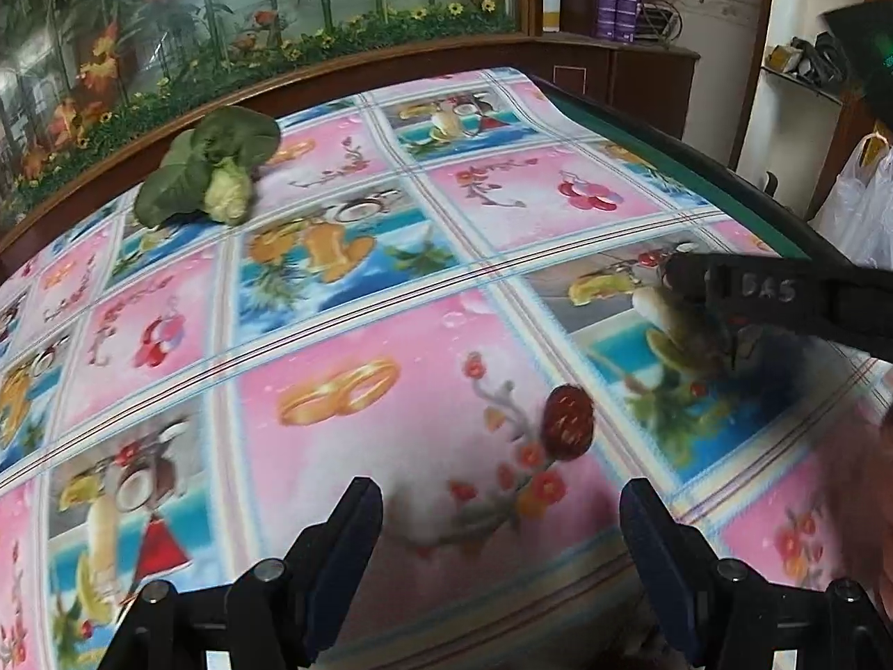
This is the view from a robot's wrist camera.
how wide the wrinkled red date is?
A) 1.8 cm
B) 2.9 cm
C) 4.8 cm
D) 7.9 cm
A
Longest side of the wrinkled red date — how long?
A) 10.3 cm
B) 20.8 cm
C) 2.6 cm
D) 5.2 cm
C
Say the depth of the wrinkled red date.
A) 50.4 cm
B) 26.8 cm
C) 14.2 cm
C
